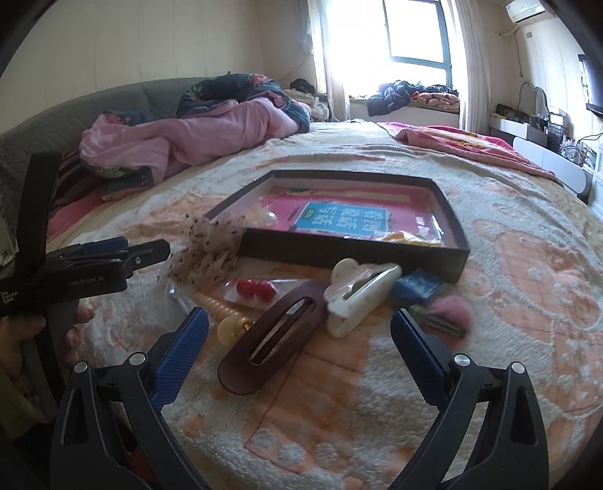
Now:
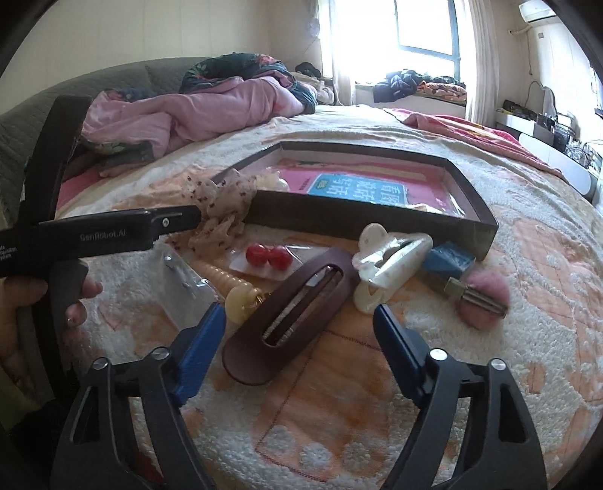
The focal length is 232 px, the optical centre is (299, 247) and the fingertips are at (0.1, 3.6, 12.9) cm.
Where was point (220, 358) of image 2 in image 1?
[216, 374]
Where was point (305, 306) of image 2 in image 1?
[286, 331]
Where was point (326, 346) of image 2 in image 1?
[302, 364]
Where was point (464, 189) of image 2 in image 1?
[445, 211]
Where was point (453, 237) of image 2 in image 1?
[424, 264]
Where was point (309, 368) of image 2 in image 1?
[289, 382]
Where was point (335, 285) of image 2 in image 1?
[309, 313]
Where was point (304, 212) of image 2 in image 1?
[288, 247]
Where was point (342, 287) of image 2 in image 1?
[315, 315]
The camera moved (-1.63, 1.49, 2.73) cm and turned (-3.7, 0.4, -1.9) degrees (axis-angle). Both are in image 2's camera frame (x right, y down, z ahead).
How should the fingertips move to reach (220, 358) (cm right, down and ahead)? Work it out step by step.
In image 1: (216, 374)
Lens distortion: too large to triangulate
Depth by eye: about 12.0 cm
Right of the camera: about -4.6 cm
Down from the camera: about 6.6 cm
Offset = (right, down, depth) - fingertips = (-4.6, 6.6, 12.0) - (0.1, 3.6, 12.9) = (-4.7, 3.0, -0.9) cm
Would the fingertips close on that exact spot? no
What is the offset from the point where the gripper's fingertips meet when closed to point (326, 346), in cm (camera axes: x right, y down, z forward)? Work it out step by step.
In image 1: (302, 364)
Lens distortion: too large to triangulate
Depth by eye: about 11.9 cm
Right of the camera: about 1.5 cm
Down from the camera: about 5.4 cm
Offset = (right, down, depth) - fingertips = (1.5, 5.4, 11.9) - (0.1, 3.6, 12.9) = (1.4, 1.8, -1.0) cm
Would the fingertips close on that exact spot? maybe
